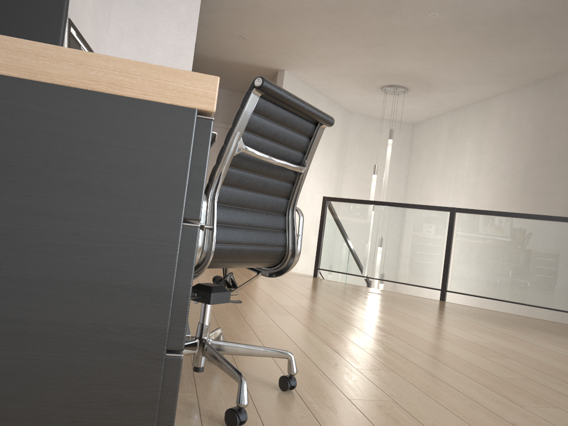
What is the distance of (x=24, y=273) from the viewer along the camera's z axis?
52 centimetres

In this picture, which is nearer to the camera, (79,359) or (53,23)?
(79,359)

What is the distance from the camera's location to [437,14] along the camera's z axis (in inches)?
179

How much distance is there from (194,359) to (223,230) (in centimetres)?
49

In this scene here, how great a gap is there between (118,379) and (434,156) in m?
8.08

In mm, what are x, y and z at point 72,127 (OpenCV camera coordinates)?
(-230, -92, 534)

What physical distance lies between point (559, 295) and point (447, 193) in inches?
122

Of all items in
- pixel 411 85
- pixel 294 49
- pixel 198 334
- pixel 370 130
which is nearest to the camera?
pixel 198 334

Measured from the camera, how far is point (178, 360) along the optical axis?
1.87ft

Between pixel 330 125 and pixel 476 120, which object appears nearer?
pixel 330 125

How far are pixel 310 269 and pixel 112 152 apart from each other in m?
7.48

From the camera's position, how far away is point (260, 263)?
1.70 metres

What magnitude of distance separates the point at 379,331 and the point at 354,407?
145 centimetres

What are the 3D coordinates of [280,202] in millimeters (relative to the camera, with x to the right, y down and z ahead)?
(-11, -36, 1748)

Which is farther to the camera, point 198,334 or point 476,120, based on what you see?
point 476,120

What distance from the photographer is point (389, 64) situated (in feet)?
19.7

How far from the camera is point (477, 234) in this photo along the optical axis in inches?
201

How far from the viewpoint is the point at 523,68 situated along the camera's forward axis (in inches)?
221

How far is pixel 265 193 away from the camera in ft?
5.45

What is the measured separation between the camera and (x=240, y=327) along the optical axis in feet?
8.87

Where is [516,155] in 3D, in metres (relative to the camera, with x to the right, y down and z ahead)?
(2.91, -0.72, 6.16)

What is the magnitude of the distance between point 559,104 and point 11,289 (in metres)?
6.23

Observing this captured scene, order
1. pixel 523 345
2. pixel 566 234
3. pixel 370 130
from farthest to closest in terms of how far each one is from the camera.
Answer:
pixel 370 130 > pixel 566 234 > pixel 523 345
